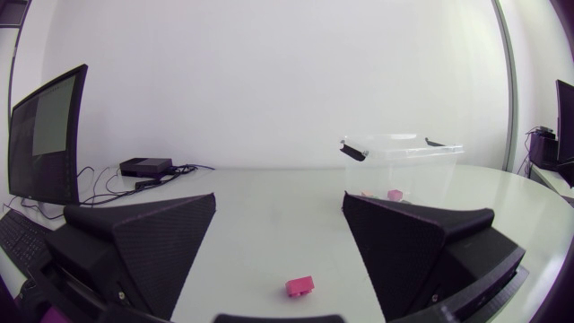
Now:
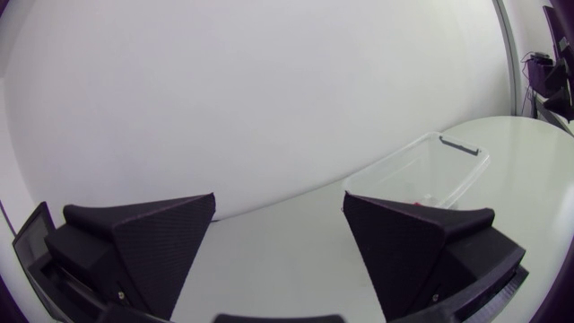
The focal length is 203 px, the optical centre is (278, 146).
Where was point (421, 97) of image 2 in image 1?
[421, 126]
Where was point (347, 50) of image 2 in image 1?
[370, 67]
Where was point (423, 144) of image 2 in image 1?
[411, 141]
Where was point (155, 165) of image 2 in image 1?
[183, 100]
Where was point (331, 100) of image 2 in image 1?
[346, 99]
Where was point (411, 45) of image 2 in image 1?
[423, 81]
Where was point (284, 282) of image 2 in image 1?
[263, 213]
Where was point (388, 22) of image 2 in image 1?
[409, 58]
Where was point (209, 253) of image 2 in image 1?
[198, 185]
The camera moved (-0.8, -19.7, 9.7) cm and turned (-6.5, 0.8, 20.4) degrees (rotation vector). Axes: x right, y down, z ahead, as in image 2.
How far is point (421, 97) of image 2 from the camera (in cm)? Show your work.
Same point in image 1: (421, 126)
Lens distortion: too large to triangulate
Depth by eye: about 63.0 cm
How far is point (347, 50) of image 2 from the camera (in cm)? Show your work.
Same point in image 1: (370, 67)
Lens distortion: too large to triangulate
Depth by eye: about 57.7 cm
